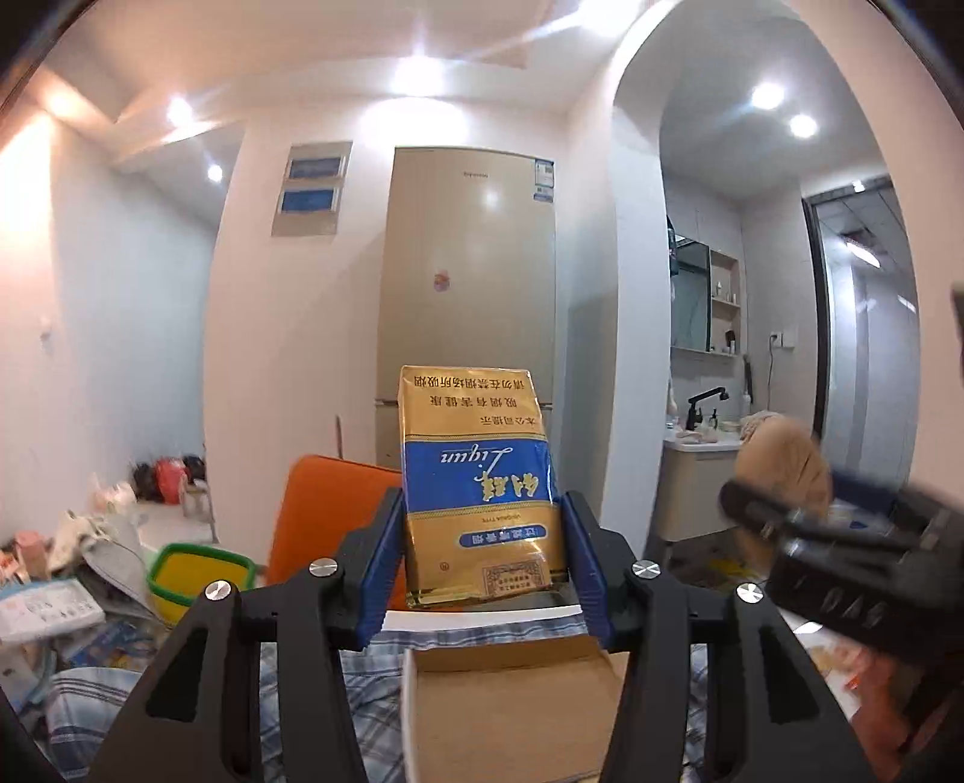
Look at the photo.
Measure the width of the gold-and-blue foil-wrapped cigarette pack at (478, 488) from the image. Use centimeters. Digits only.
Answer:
4.6
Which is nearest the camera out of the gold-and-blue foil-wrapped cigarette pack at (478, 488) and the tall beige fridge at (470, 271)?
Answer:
gold-and-blue foil-wrapped cigarette pack
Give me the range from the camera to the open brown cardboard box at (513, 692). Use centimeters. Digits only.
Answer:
30.5
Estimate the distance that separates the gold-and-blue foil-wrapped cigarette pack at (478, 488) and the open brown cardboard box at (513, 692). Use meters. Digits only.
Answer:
0.349
